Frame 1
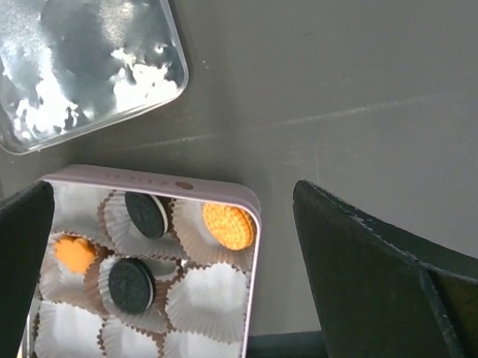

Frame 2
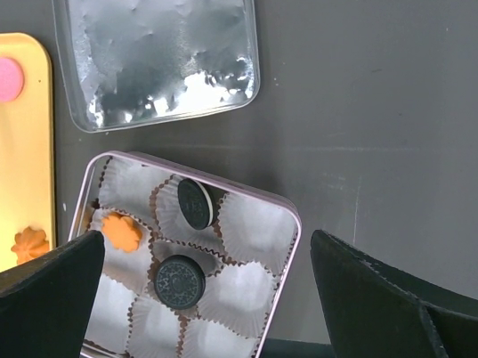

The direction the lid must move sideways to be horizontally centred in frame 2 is right.
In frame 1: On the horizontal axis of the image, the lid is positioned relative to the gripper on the left.
